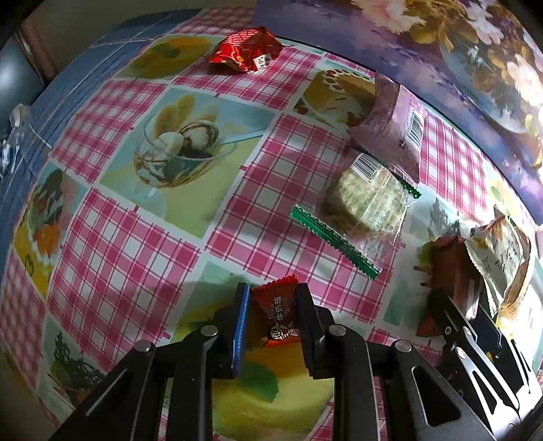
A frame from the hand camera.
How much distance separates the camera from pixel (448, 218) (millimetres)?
148 mm
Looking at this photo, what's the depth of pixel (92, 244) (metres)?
0.126 m
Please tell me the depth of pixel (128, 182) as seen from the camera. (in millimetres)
142 mm
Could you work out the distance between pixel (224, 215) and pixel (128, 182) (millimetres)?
85 mm
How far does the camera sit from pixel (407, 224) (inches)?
5.7 in
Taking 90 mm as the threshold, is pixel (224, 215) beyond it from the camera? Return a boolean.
true
